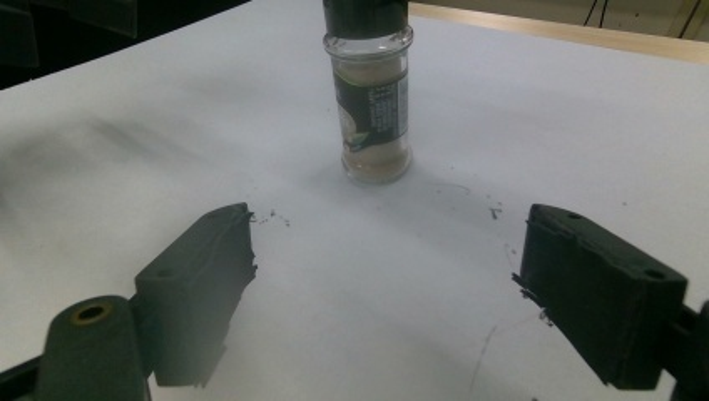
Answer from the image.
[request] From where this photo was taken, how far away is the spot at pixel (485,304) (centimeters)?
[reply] 14.9 cm
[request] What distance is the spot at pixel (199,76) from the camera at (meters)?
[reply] 0.351 m
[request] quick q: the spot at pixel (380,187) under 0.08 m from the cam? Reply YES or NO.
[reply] NO
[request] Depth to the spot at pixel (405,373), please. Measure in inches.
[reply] 5.2 in
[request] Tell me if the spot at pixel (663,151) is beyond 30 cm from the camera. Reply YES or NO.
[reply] NO
